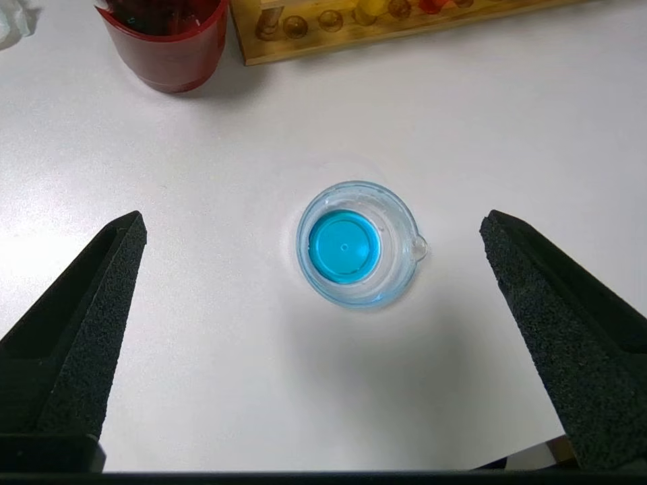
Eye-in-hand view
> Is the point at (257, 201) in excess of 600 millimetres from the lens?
No
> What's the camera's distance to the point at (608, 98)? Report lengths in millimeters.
413 millimetres
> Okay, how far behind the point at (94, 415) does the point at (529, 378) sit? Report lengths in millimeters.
288 millimetres
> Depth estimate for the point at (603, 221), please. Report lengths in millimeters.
400 millimetres
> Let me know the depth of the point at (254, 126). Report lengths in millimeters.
335 millimetres
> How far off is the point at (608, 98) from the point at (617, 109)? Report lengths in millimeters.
13 millimetres
